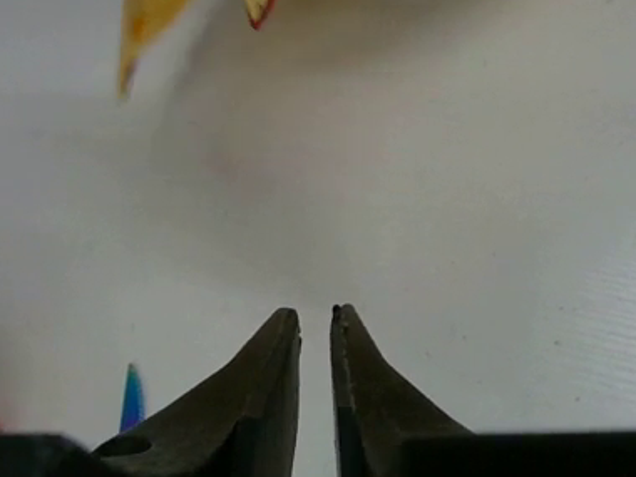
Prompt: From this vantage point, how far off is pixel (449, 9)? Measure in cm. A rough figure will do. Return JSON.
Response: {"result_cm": 41}

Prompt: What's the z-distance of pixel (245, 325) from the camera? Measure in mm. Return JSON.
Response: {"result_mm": 384}

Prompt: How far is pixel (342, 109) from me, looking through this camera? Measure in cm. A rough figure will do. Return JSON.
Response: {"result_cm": 42}

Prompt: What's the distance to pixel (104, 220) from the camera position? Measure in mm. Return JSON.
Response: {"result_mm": 462}

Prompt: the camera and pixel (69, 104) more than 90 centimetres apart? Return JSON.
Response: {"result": false}

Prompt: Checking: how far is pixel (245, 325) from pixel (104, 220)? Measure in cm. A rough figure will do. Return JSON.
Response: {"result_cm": 15}

